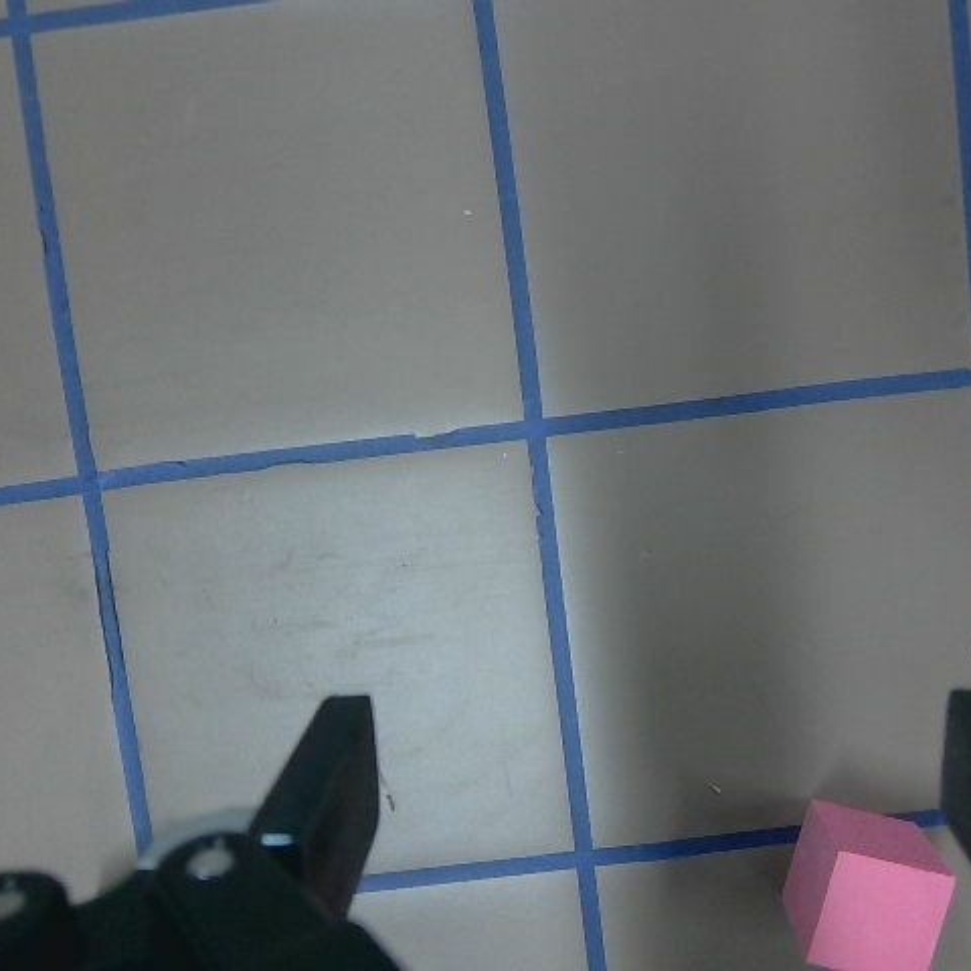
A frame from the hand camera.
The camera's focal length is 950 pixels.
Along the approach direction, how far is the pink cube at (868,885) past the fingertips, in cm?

25.8 cm

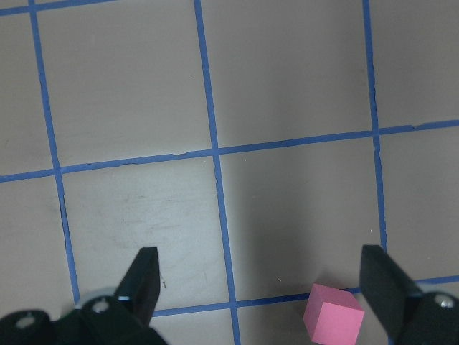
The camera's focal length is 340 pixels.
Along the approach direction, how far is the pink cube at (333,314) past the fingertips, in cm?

25.9 cm

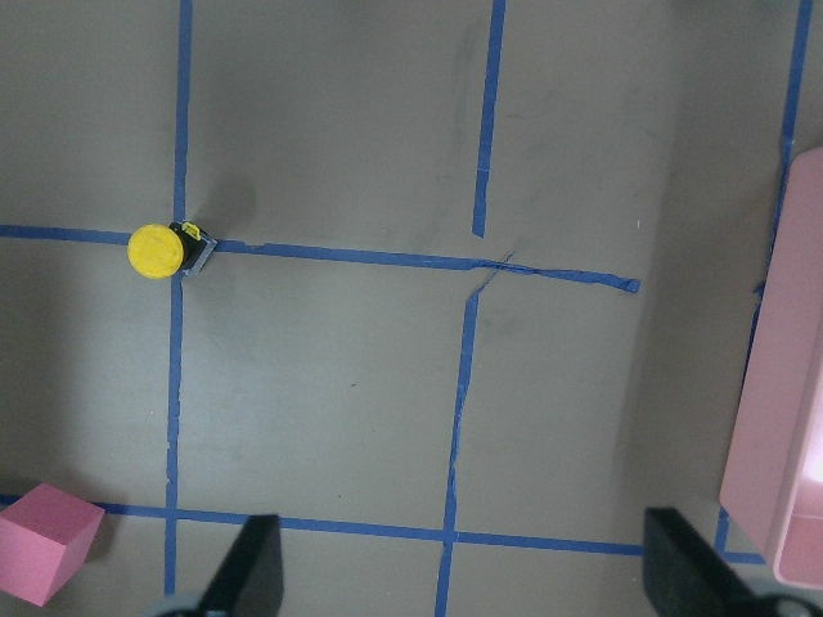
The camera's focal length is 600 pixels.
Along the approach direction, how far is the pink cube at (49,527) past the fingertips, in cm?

29.4 cm

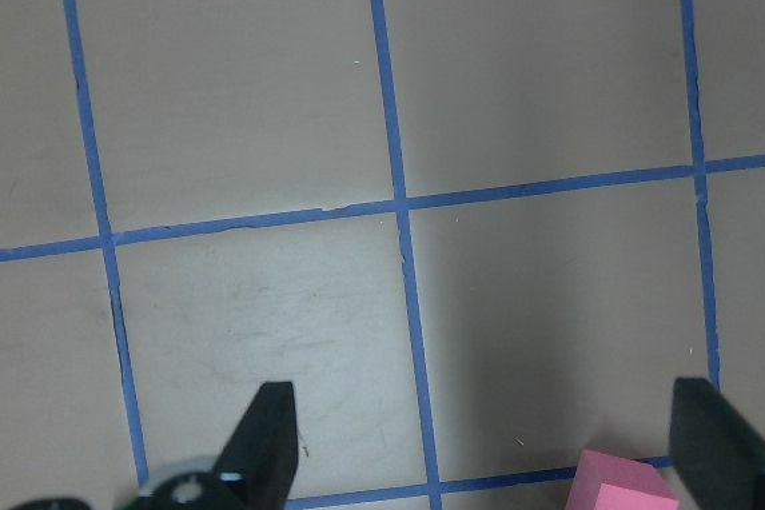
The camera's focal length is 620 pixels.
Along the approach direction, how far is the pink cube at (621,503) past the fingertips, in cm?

25.9 cm

